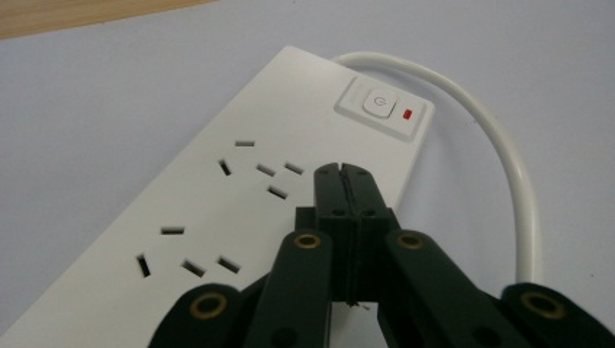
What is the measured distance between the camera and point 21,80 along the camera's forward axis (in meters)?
0.173

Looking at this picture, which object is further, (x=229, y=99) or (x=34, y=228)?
(x=229, y=99)

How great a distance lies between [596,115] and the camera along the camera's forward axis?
0.197 metres

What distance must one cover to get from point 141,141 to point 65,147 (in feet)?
0.113

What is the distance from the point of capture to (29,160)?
146 mm

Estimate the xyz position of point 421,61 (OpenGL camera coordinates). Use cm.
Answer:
(7.7, 7.6, -21.2)

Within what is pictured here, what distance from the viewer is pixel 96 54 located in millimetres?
190

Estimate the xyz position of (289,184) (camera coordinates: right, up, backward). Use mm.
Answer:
(-7, -4, -121)

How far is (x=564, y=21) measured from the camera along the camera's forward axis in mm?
259

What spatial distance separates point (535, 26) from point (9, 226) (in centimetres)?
35.6

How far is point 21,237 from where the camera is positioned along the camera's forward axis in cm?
12.6

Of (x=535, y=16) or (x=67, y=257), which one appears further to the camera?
(x=535, y=16)

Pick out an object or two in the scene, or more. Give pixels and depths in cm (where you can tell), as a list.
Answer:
- round button [377, 102]: 14.6 cm
- white power strip [240, 196]: 11.6 cm
- small red light [406, 115]: 14.5 cm
- white cord [509, 166]

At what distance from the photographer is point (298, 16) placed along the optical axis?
229mm

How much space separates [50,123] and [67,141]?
0.017m

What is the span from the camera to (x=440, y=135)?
17.6cm

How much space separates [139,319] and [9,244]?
7.8 cm

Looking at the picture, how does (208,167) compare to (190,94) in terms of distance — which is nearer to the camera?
(208,167)
